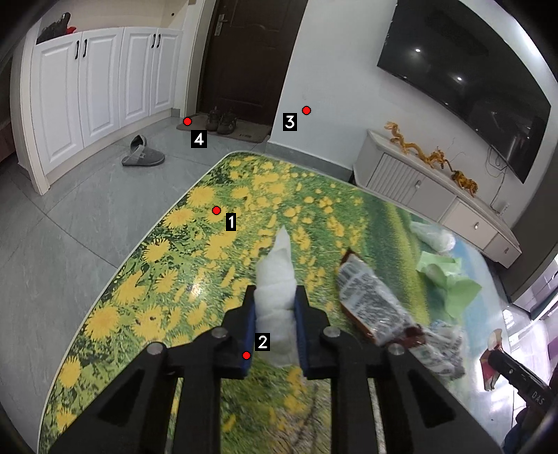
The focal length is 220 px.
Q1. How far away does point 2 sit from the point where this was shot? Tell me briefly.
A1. Looks like 6.8 centimetres.

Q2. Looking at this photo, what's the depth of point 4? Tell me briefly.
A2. It's roughly 165.6 centimetres from the lens.

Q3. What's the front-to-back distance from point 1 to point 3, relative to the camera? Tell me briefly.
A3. 95.1 centimetres more distance.

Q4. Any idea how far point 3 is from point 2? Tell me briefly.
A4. Close to 140.2 centimetres.

